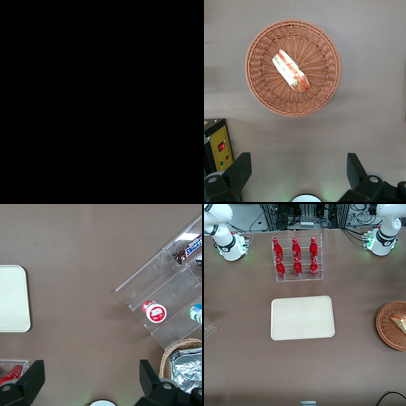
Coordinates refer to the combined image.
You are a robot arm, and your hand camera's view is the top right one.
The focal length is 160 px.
* **Gripper-view vertical move to the sandwich at column 291, row 71:** Up.
* **the sandwich at column 291, row 71 offset left or right of the jaws:** 4.3 centimeters left.
* **the sandwich at column 291, row 71 ahead of fingertips along the gripper's axis:** 30.1 centimeters.
